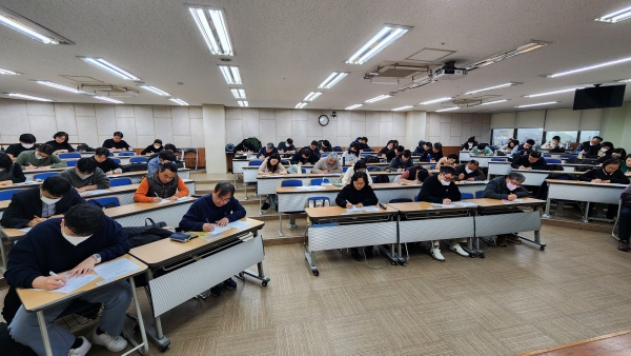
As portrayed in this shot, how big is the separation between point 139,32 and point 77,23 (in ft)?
2.16

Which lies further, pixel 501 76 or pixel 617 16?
pixel 501 76

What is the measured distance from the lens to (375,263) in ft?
12.7

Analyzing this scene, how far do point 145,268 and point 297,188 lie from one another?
310 centimetres

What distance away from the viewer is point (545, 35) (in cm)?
354

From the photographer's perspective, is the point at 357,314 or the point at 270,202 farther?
the point at 270,202

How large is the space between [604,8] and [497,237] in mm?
3476

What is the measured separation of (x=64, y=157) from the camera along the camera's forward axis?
723cm

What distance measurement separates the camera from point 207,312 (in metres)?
2.76

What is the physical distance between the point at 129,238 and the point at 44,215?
3.79ft

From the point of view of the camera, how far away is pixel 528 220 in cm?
425

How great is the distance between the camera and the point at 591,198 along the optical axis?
5133 mm

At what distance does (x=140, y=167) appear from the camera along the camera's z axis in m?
6.53

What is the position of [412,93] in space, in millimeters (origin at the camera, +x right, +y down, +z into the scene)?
(3161, -2751, 8180)

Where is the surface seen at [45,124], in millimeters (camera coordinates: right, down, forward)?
(-11444, -2253, 10680)

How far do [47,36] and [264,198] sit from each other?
4.91 metres

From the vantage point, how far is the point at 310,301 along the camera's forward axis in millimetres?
2947

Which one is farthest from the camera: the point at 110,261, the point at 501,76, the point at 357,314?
the point at 501,76

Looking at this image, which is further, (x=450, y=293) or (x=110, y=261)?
(x=450, y=293)

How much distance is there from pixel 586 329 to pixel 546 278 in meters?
1.04

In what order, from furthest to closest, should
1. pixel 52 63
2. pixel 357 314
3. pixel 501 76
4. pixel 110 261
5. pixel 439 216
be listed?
pixel 501 76 > pixel 52 63 > pixel 439 216 > pixel 357 314 > pixel 110 261

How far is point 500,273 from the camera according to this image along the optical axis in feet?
11.7

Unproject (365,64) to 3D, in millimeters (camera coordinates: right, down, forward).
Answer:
(978, -2214, 4930)
